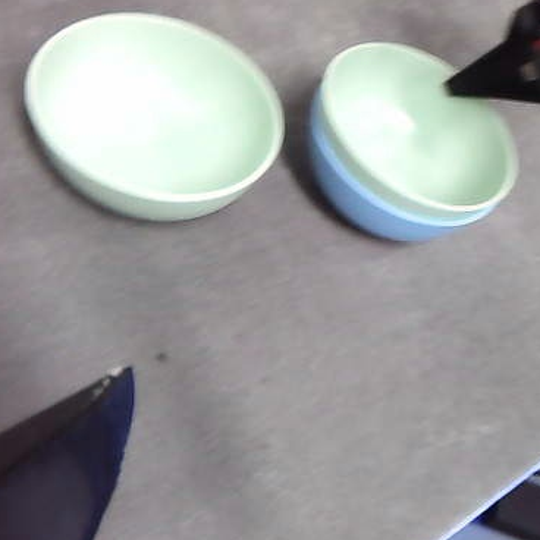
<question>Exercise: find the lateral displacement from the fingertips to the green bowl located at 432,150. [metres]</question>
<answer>0.062 metres to the right</answer>
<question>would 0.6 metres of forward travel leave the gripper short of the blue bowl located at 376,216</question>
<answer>No</answer>
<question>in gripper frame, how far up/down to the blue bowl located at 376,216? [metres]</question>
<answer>0.049 metres down</answer>
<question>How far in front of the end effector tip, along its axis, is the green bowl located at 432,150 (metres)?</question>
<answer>0.364 metres</answer>
